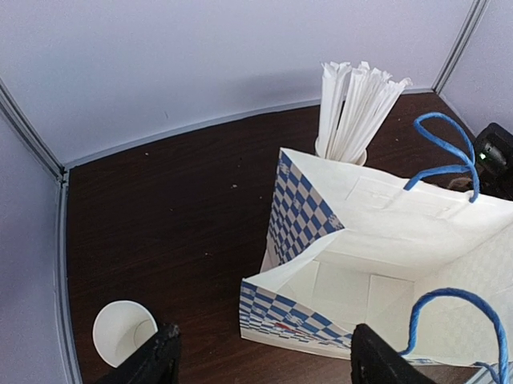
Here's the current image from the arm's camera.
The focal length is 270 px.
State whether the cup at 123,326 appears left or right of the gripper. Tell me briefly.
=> The lateral correction needed for the cup at 123,326 is to the left.
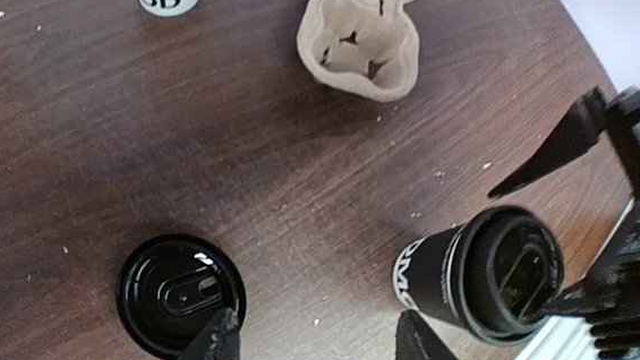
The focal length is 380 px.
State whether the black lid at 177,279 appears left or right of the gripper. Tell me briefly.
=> The lateral correction needed for the black lid at 177,279 is to the left.
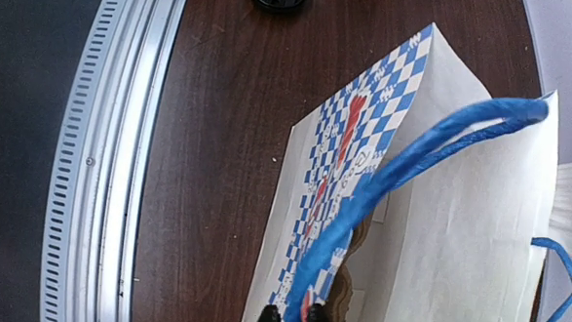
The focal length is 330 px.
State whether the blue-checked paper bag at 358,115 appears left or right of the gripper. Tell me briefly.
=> The lateral correction needed for the blue-checked paper bag at 358,115 is to the right.
